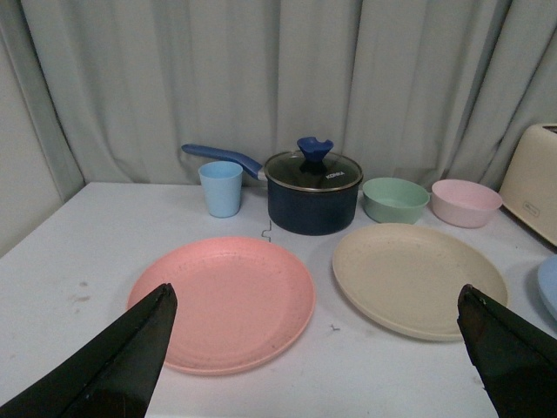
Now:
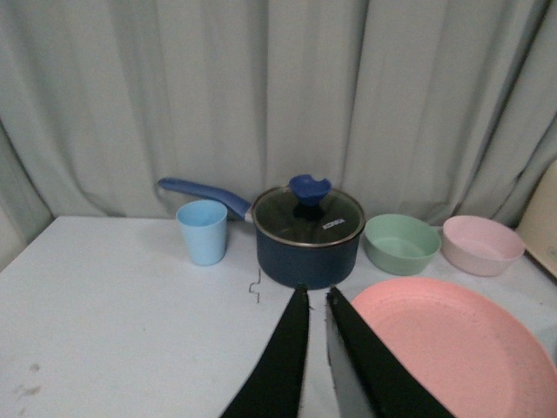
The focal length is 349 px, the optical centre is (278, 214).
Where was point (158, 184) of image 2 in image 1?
[181, 149]
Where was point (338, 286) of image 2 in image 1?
[339, 232]
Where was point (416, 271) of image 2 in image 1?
[407, 222]
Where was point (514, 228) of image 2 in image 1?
[497, 190]
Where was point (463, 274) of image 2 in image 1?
[449, 227]
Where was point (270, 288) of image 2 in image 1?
[279, 234]
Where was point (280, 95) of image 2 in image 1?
[289, 67]
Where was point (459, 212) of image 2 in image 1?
[447, 177]
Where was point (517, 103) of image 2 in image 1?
[492, 75]
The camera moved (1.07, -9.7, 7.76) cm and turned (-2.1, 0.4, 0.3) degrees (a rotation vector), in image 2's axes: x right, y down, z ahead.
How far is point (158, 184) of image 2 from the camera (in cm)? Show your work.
Match in image 1: (181, 149)
Lens distortion: small
With the camera's turn undone = (181, 149) rotated by (2.1, -0.4, -0.3) degrees = (177, 136)
Disparity in y = 136 − 184 = -48 px
Pixels from centre = 136 − 214 = -78 px
Depth = (focal length × move down − pixels from centre × move ahead) / disparity = (349 × (-9.7) − (-78) × 7.76) / (-48) = (-3385.3 − (-605.28)) / (-48) = -2780.02 / (-48) = 57.9 cm
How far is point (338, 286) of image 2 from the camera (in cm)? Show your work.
Match in image 1: (339, 232)
Lens distortion: small
With the camera's turn undone = (339, 232) rotated by (2.1, -0.4, -0.3) degrees = (336, 219)
Disparity in y = 219 − 286 = -67 px
Pixels from centre = 219 − 214 = 5 px
Depth = (focal length × move down − pixels from centre × move ahead) / disparity = (349 × (-9.7) − 5 × 7.76) / (-67) = (-3385.3 − 38.8) / (-67) = -3424.1 / (-67) = 51.1 cm
